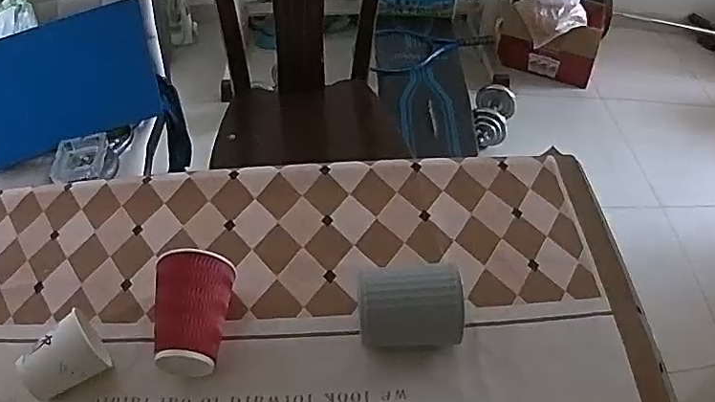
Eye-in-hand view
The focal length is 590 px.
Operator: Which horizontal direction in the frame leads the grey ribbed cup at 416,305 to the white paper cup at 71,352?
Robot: Left.
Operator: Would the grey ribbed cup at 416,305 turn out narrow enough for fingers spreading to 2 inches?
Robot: No.
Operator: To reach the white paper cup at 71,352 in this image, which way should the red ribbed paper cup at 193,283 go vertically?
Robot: Down.
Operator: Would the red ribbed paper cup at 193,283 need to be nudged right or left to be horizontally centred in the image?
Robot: Right.
